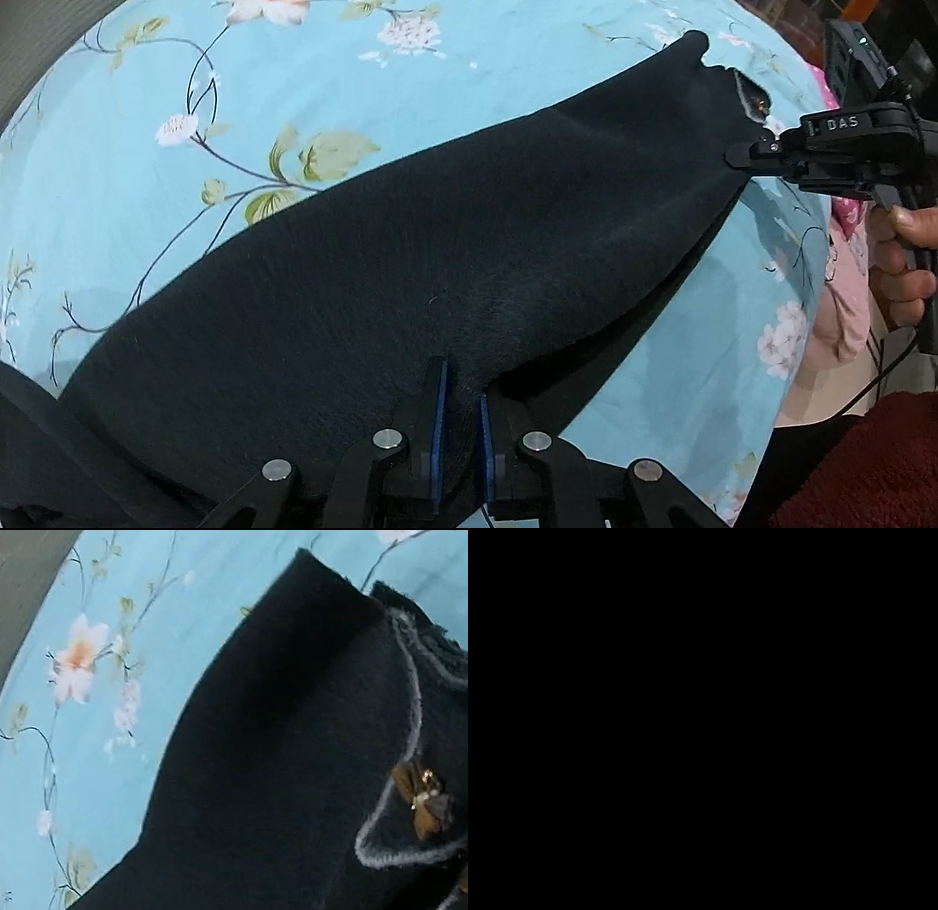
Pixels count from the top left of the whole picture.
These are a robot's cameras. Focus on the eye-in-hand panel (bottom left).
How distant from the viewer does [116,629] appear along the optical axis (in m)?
0.30

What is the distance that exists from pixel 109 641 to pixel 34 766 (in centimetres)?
15.5

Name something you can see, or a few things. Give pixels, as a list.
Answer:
- pants [260,783]

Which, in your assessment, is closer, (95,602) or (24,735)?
(95,602)

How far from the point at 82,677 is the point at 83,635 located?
0.05 meters

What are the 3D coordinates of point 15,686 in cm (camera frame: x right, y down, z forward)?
(-26.2, -5.4, 45.0)

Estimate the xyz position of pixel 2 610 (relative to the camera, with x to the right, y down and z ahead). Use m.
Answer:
(-0.320, -0.166, 0.493)

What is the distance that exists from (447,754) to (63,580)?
1.534ft

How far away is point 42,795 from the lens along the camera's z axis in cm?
33.2

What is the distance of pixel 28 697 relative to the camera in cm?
42.2

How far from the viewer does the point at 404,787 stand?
3.24 inches

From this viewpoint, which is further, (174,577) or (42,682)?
(42,682)

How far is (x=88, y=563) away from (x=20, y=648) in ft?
0.46

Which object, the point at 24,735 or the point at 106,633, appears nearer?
the point at 106,633

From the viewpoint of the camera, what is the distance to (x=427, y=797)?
78 mm

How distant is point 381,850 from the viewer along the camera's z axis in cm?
8.4

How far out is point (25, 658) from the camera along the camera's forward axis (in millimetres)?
448

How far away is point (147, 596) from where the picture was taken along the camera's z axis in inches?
10.40
